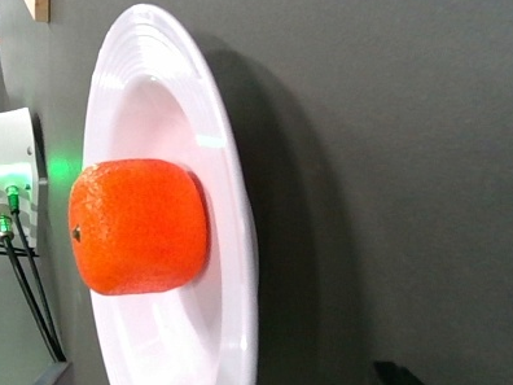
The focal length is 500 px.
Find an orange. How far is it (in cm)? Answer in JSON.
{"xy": [140, 227], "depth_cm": 21.1}
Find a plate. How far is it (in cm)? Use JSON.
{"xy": [171, 376], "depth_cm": 25.0}
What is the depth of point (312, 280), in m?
0.179
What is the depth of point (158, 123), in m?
0.247
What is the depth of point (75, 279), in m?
0.563
